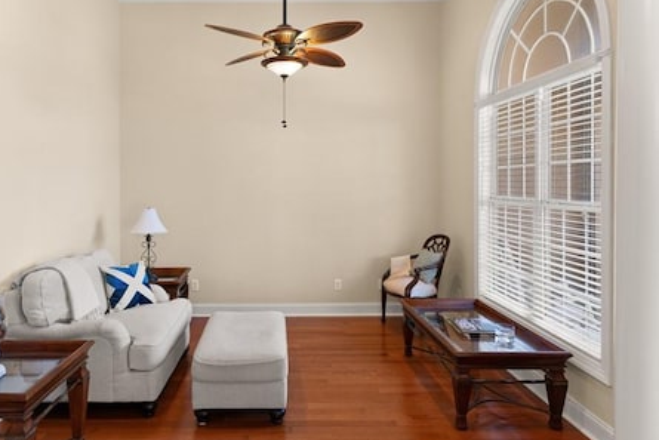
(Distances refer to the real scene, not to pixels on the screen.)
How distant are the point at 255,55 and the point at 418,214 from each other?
9.01 feet

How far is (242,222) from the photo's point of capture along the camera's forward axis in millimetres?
5044

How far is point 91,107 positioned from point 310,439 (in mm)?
3436

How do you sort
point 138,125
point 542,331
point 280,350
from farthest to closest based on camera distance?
point 138,125
point 542,331
point 280,350

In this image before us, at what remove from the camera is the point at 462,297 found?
481 centimetres

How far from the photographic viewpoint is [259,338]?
3011mm

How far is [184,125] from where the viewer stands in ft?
16.1

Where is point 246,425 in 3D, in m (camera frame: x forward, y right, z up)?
(2.78, -0.52, -1.25)

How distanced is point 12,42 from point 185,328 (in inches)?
95.8

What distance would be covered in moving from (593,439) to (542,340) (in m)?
0.58

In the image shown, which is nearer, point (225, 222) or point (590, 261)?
point (590, 261)

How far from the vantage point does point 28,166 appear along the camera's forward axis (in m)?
2.93

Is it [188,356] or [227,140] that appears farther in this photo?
[227,140]

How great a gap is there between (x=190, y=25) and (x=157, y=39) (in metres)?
0.40

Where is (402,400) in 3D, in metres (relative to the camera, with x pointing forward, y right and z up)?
(3.18, 0.48, -1.22)

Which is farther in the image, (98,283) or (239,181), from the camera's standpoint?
(239,181)

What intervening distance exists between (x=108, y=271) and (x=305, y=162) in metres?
2.42

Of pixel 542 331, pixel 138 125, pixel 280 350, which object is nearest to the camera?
pixel 280 350

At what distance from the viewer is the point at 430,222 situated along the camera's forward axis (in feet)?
17.3

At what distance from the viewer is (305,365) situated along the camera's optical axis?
3744 millimetres

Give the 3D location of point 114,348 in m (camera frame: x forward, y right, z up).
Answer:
(2.72, -1.34, -0.80)

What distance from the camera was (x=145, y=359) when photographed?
277 centimetres

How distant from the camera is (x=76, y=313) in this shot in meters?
2.80
